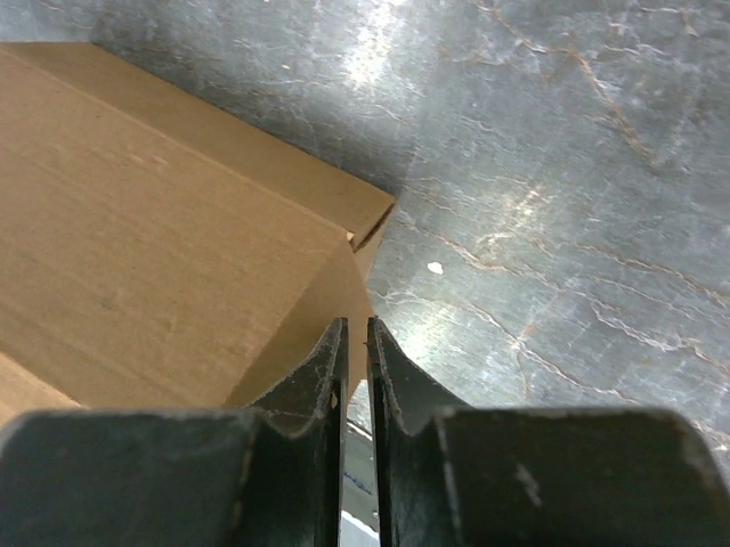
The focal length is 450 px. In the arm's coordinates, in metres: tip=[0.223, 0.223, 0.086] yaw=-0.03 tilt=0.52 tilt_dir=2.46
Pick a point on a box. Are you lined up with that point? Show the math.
Box: at (184, 251)
Spot straight below the gripper: (423, 231)
Error right in the image ~ -0.057 m
Error up in the image ~ 0.023 m (measured in the arm's xy plane; from this camera angle, the point appears below the landing spot)
Image right, in the arm's axes = (cos(yaw), sin(yaw)) = (cos(-0.03), sin(-0.03)) = (1.000, -0.030)
Image up, in the arm's axes = (-sin(yaw), cos(yaw)) = (0.030, 1.000)
Move = error right * image right + error up * image up = -0.057 * (1.000, -0.030) + 0.023 * (0.030, 1.000) = (-0.056, 0.025) m
Goal = tip + move = (0.223, 0.223) + (-0.056, 0.025) = (0.167, 0.248) m
Distance to move = sqrt((-0.056)**2 + 0.025**2) = 0.061 m
Lined up (within 0.02 m)? 0.061 >= 0.02, so no
